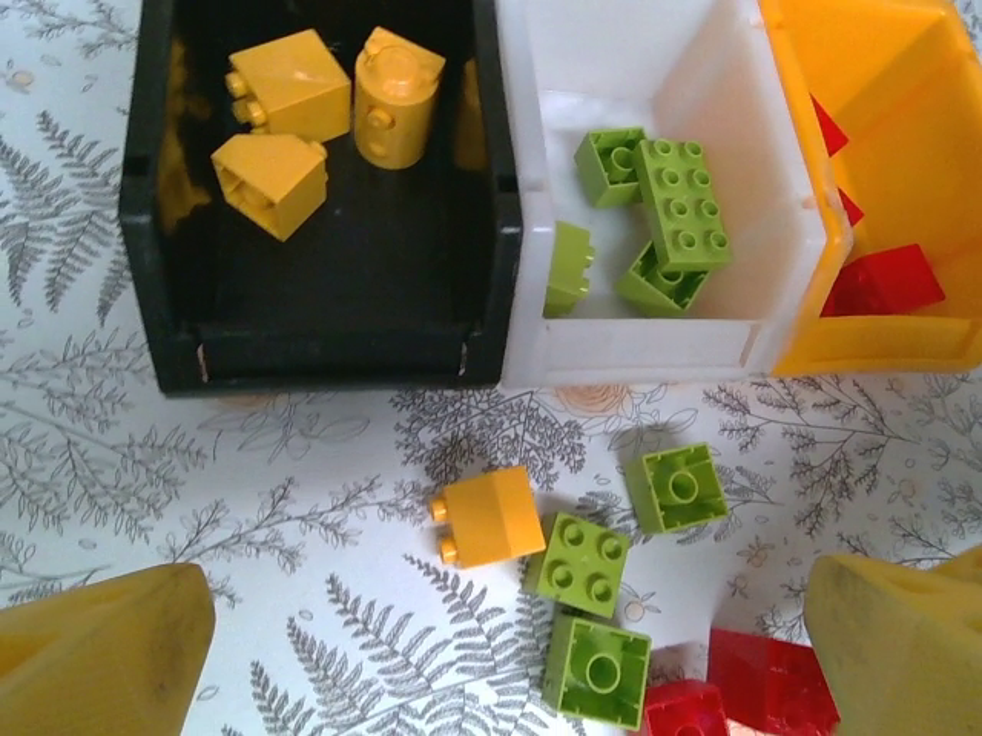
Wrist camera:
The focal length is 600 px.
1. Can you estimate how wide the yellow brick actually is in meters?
0.034 m
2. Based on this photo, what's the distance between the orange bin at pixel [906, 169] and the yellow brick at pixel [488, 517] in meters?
My estimate is 0.289 m.
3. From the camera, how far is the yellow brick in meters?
The camera is 0.217 m from the yellow brick.
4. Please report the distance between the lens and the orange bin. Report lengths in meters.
About 0.314 m from the camera.
